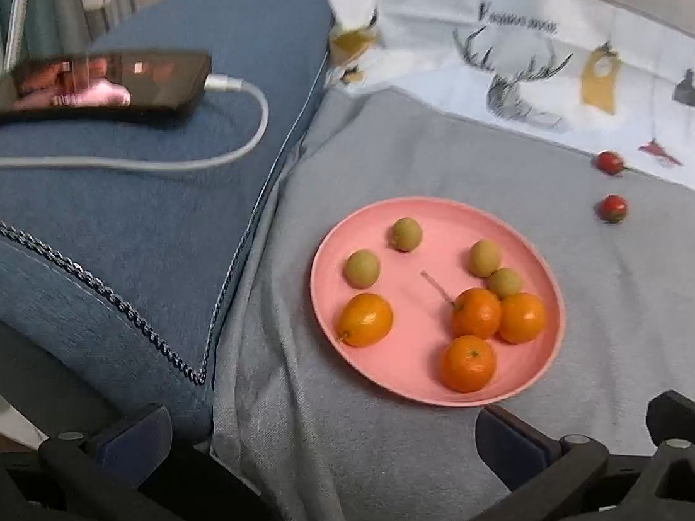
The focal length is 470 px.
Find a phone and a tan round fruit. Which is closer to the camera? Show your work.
Phone: pixel (134, 85), depth ≈ 25.2 cm
Tan round fruit: pixel (484, 256), depth ≈ 37.2 cm
Depths: 25.2 < 37.2
Closer to the camera: phone
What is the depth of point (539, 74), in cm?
59.0
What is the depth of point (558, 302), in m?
0.340
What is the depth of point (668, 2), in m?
0.468
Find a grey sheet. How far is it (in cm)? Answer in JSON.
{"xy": [662, 310], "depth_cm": 37.1}
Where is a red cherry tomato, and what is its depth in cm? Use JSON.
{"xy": [614, 208], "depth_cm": 43.7}
